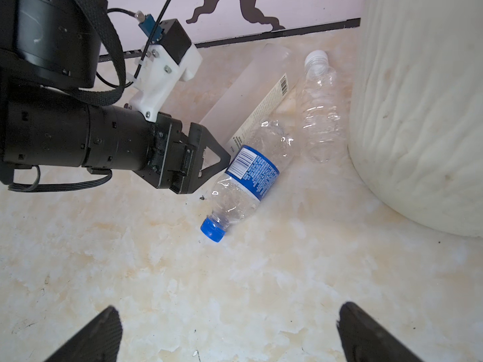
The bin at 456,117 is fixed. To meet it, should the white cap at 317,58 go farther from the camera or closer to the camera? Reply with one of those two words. closer
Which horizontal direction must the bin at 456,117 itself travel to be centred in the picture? left
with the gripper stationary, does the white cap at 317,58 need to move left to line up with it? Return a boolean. True
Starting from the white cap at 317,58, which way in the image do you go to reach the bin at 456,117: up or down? down
